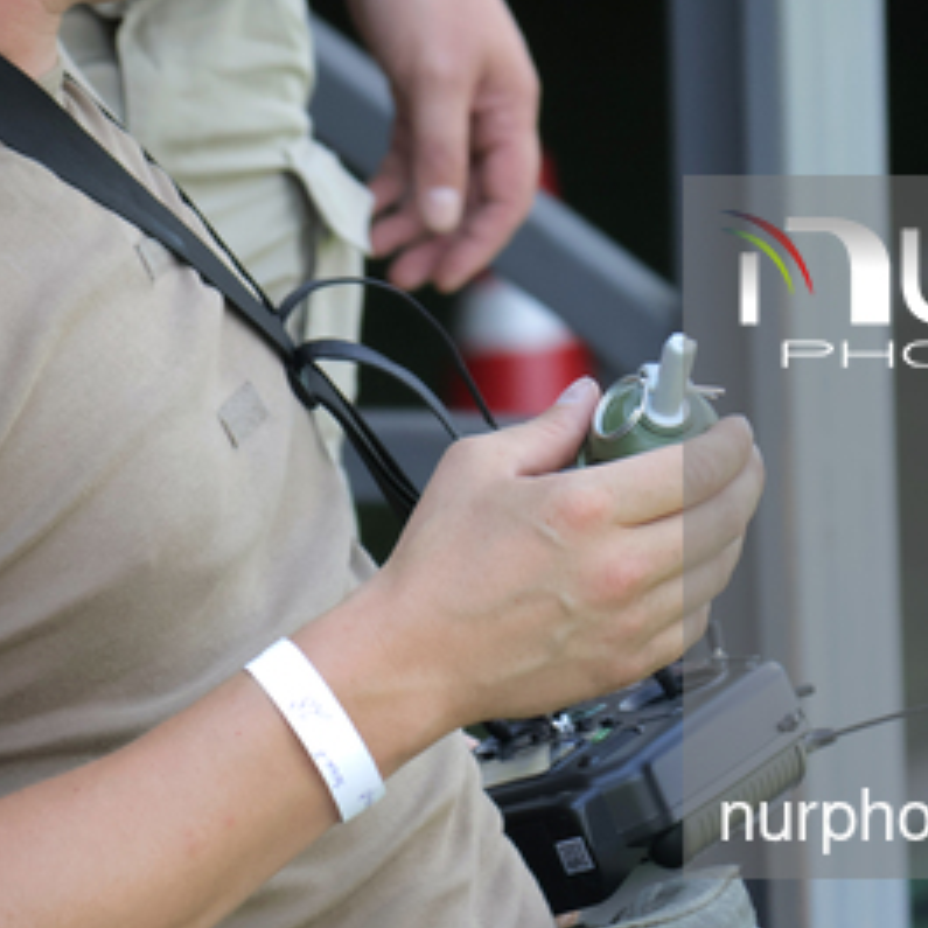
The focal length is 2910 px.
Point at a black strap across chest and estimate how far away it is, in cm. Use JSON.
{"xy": [8, 124], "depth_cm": 102.8}
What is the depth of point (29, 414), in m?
0.97
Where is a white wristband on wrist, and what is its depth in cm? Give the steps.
Location: (320, 726)
Endpoints: (271, 646), (369, 803)
Size in the image = sqrt((369 - 271)^2 + (803 - 646)^2) = 185 px
Physical size ≈ 5.9 cm
Distance = focal length * physical size / size in the image = 2910 * 5.9 / 185 = 92.8 cm
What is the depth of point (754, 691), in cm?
127.2
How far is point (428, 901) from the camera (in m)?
1.08
